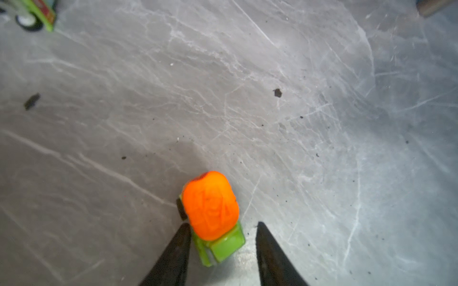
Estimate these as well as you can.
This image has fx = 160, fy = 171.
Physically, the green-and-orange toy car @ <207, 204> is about 42 mm in length.
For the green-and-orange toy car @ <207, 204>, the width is 25 mm.
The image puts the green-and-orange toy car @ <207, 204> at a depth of 79 mm.
